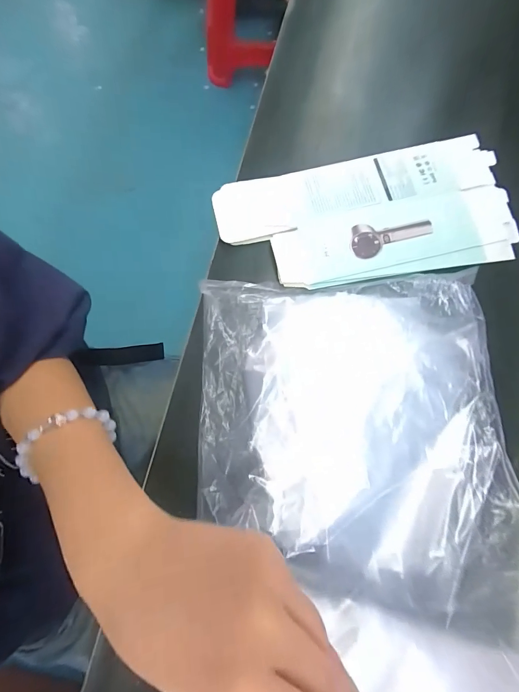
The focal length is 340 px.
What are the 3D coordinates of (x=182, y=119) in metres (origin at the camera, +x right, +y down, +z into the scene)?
(-0.294, -0.861, 1.297)

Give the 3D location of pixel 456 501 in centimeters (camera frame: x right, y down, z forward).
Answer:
(15.4, 12.2, 27.1)

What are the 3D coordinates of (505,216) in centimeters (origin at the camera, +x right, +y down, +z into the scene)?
(23.4, -12.3, 33.0)

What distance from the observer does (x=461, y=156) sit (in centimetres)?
34.2

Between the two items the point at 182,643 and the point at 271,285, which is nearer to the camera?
the point at 182,643

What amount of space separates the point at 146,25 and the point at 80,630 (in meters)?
1.622

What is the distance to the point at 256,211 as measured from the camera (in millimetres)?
333

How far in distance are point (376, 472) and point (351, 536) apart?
0.170ft

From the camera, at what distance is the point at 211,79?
114.6 cm

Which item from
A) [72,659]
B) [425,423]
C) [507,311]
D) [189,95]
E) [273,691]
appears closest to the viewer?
[273,691]

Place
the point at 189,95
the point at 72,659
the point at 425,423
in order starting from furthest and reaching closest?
the point at 189,95 > the point at 72,659 > the point at 425,423

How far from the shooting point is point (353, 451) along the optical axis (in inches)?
11.12

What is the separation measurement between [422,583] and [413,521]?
0.131 feet

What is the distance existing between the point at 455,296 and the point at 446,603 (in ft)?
0.778

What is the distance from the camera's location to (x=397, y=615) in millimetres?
247

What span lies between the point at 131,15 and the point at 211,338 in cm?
142.9

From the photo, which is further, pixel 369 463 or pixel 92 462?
pixel 369 463

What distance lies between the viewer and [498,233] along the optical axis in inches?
12.80

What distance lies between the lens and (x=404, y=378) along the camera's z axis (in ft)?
0.954

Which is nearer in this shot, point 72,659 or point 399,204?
point 399,204

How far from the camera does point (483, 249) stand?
32.3cm

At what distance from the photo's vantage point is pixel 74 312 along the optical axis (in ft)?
0.981

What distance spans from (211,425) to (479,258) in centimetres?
29.0
